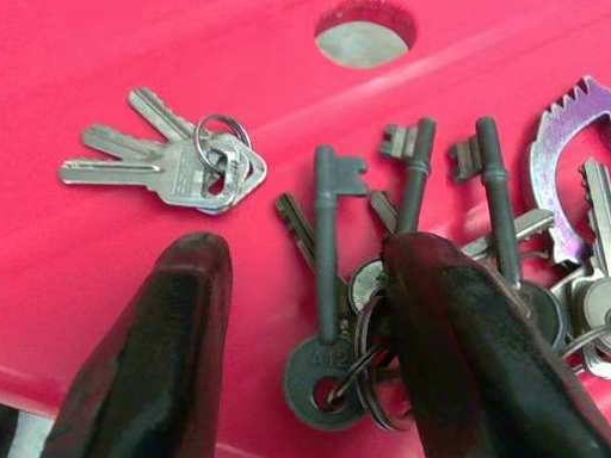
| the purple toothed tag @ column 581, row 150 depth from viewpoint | 5 in |
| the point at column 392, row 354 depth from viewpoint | 4 in |
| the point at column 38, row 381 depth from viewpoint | 4 in |
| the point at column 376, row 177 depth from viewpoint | 5 in |
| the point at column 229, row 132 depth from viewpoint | 5 in |
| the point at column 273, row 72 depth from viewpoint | 6 in |
